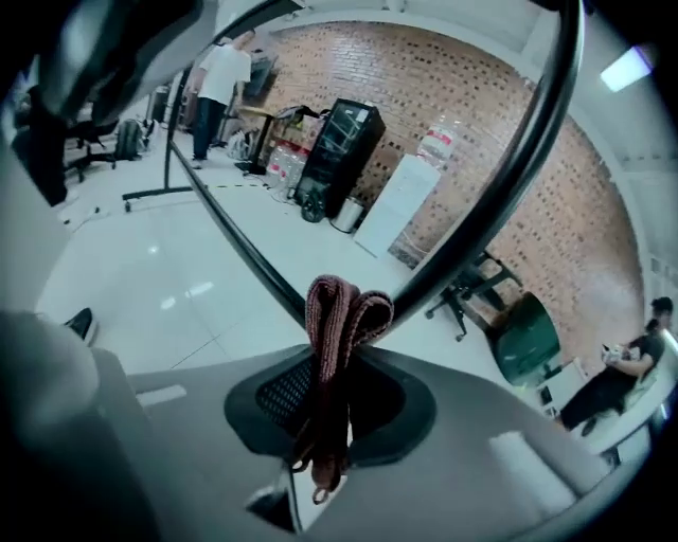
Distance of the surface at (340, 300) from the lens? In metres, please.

0.097 m

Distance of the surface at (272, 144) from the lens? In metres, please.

1.457 m

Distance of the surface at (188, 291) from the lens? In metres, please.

0.413 m

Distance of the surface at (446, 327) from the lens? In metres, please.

0.897 m

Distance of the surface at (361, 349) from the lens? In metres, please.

0.093 m

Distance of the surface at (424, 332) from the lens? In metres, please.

0.763 m

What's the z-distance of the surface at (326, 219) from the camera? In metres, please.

1.339 m

